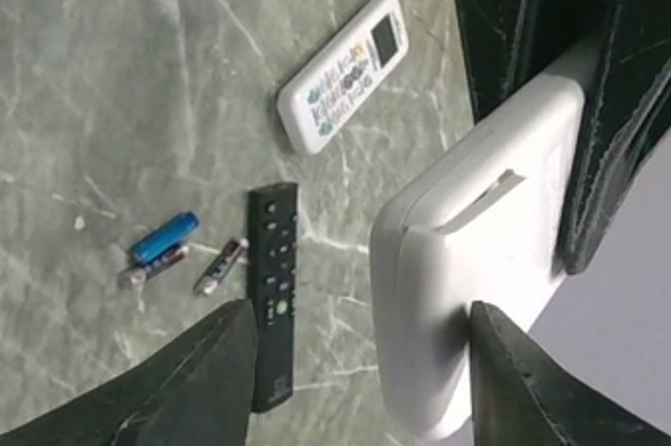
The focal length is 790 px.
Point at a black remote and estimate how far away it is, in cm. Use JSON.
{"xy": [275, 206], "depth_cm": 48.8}
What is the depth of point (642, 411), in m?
0.696
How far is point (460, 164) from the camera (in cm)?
16.0
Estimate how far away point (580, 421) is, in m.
0.089
